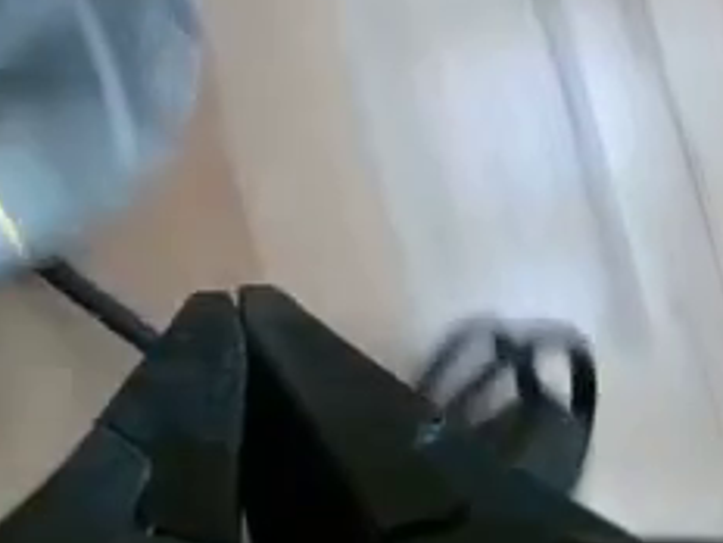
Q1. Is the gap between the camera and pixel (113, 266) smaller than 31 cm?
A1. Yes

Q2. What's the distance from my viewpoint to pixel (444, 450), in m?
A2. Looks like 0.073 m.

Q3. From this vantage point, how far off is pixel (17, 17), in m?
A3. Looks like 0.158 m.

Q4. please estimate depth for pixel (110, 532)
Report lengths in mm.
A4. Depth: 58 mm.

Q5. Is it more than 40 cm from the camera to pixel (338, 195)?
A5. No

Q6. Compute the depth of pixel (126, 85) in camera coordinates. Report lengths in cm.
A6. Roughly 17.4 cm from the viewpoint.

